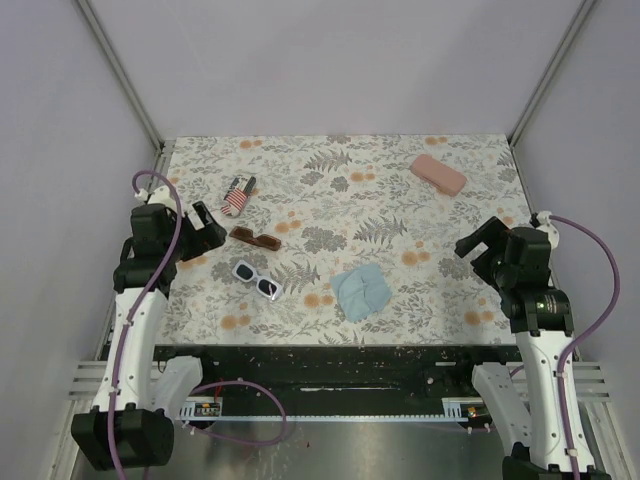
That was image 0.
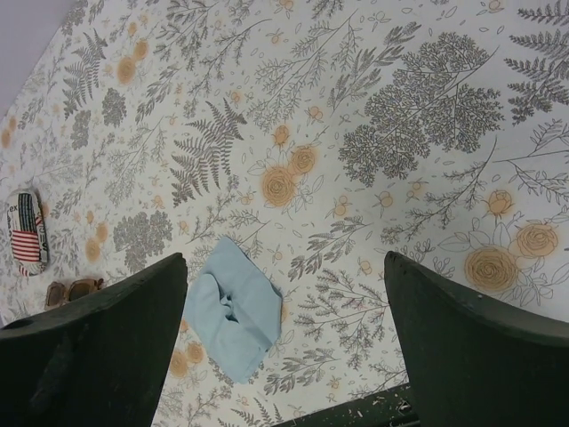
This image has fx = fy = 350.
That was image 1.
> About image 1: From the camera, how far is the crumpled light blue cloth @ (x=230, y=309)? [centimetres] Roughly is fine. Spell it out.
Forty-two centimetres.
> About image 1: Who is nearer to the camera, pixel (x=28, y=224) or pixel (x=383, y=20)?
Pixel (x=383, y=20).
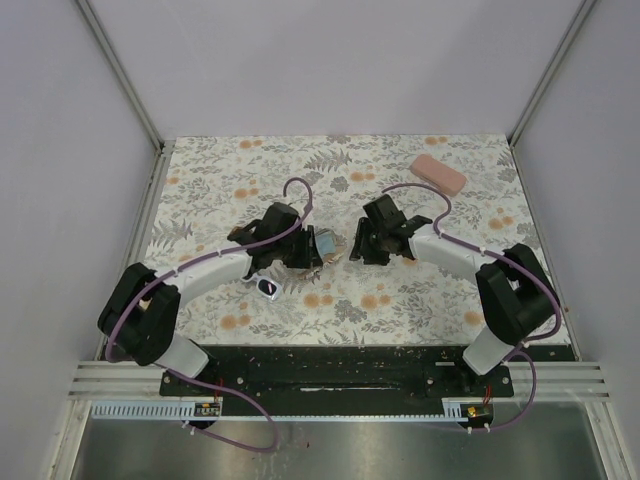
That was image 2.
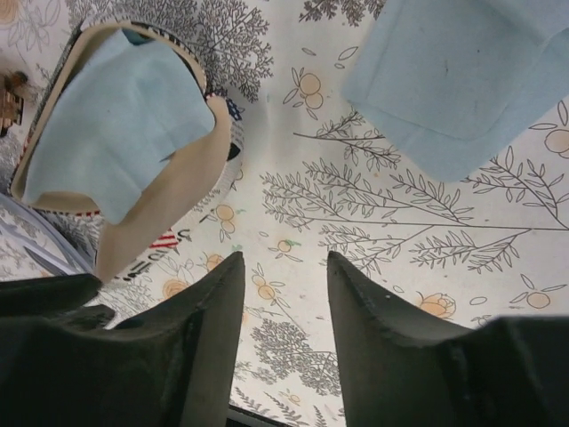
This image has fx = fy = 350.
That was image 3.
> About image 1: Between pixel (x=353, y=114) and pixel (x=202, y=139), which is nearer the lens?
Pixel (x=353, y=114).
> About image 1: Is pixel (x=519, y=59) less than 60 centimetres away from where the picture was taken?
Yes.
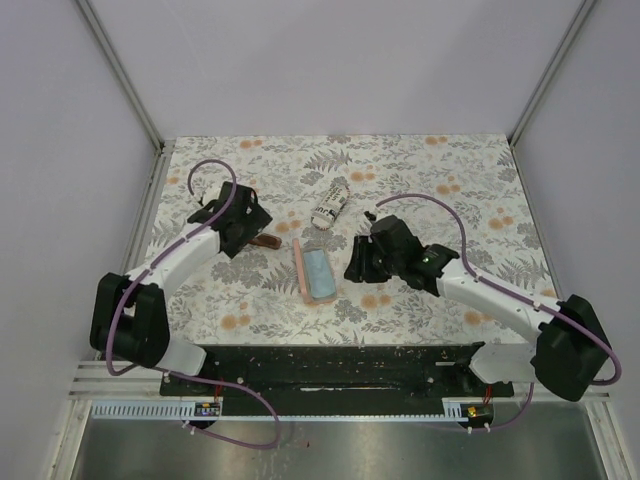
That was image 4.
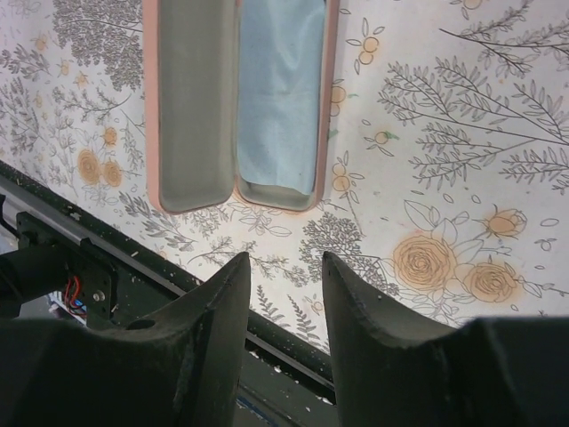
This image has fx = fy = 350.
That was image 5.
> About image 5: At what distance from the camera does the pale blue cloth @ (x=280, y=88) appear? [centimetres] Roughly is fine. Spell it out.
Twenty-five centimetres.
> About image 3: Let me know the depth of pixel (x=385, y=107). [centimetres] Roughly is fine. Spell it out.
Fifteen centimetres.
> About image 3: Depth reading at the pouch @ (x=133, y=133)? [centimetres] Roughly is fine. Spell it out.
Twenty centimetres.
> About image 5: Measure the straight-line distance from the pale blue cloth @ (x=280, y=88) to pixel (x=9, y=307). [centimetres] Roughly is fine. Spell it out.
Thirty-six centimetres.
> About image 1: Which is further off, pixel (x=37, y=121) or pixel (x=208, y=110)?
Pixel (x=37, y=121).
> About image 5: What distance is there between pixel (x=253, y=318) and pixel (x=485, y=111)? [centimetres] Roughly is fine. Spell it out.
Twenty-five centimetres.
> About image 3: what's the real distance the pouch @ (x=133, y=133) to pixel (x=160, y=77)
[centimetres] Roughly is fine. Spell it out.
Four centimetres.
